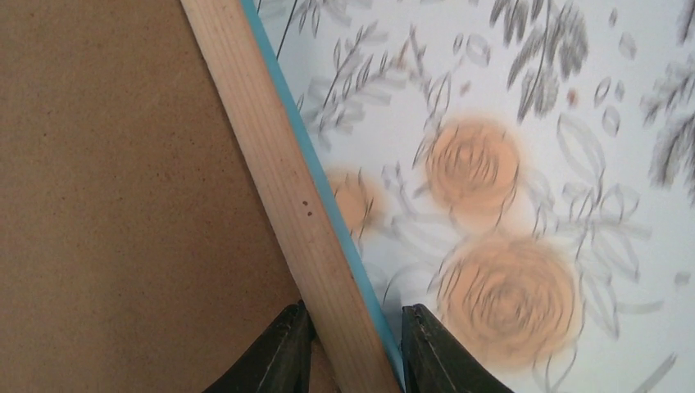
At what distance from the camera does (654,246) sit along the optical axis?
0.322 feet

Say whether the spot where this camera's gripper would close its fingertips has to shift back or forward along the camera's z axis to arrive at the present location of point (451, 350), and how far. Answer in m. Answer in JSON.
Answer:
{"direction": "back", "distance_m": 0.030}

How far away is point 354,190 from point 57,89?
3.87 inches

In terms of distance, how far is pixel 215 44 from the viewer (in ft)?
0.309

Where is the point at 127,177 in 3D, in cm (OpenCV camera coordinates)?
(-6.8, -0.6, 10.7)

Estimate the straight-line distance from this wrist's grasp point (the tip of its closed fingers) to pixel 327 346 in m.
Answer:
0.010

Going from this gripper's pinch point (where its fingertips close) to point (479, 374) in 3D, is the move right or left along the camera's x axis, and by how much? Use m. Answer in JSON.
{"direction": "right", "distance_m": 0.019}

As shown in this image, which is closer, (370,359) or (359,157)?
(370,359)

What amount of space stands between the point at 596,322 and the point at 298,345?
8.5 centimetres

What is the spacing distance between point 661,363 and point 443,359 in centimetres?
8.2

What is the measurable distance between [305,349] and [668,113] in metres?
0.118

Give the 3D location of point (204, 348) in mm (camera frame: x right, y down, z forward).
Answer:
(-43, 46, 106)

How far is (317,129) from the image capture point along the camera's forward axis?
0.357 ft

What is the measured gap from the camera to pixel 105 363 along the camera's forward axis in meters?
0.110

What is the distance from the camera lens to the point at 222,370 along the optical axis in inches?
4.18

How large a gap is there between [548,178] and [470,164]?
0.073 feet

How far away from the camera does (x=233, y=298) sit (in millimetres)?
103

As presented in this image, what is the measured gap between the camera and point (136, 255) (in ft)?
0.353

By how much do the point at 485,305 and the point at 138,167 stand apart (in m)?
0.112

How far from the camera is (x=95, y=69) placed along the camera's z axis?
108 mm

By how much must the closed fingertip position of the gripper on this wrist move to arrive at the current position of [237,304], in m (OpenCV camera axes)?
(-0.034, -0.002, 0.008)

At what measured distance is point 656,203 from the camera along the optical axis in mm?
98

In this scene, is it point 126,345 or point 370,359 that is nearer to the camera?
point 370,359

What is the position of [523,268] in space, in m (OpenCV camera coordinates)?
(0.051, 0.021, 0.102)

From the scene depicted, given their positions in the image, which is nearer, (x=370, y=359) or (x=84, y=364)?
(x=370, y=359)
